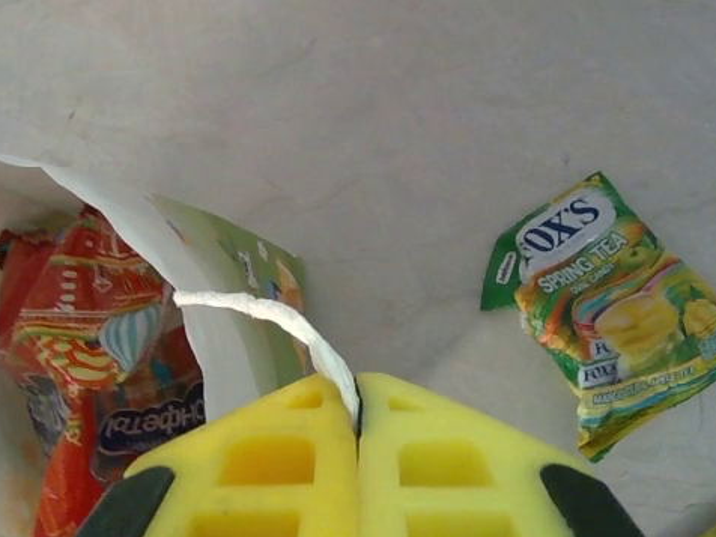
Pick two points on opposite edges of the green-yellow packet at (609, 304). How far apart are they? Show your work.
Actual size ≈ 14.2 cm
Edge pixels: (542, 206), (677, 403)
Size in the image = √((677 − 542)² + (403 − 206)²) = 239 px
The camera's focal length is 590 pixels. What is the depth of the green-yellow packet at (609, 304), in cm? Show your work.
Distance from the camera = focal length × actual size / size in the image = 590 × 14.2 / 239 = 35.1 cm
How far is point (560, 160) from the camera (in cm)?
43.8
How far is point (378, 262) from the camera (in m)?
0.433
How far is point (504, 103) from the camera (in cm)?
46.5
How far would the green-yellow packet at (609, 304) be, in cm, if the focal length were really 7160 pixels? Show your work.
Distance from the camera = focal length × actual size / size in the image = 7160 × 14.2 / 239 = 425.4 cm
